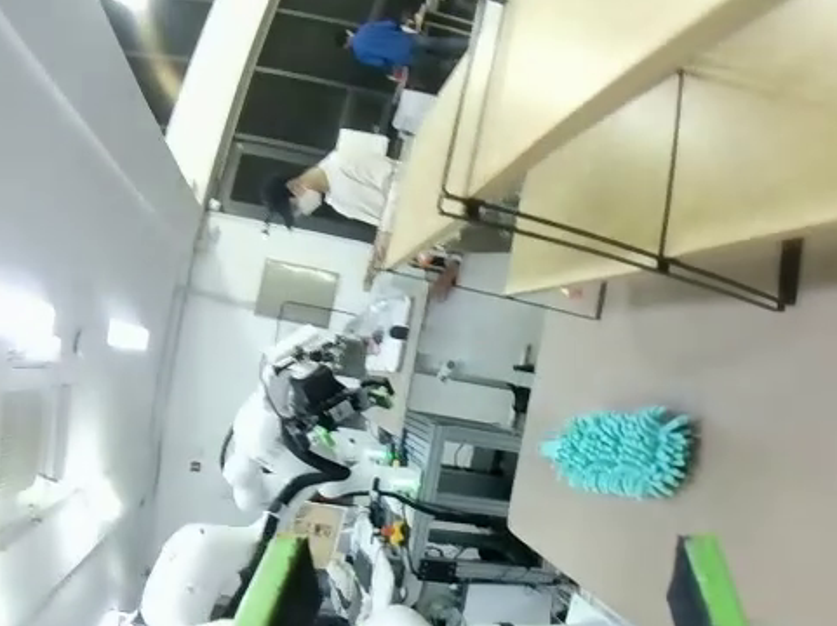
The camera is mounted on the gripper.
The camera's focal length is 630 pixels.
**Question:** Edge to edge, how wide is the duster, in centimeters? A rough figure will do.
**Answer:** about 11 cm

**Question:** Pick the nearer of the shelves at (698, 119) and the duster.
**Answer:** the shelves

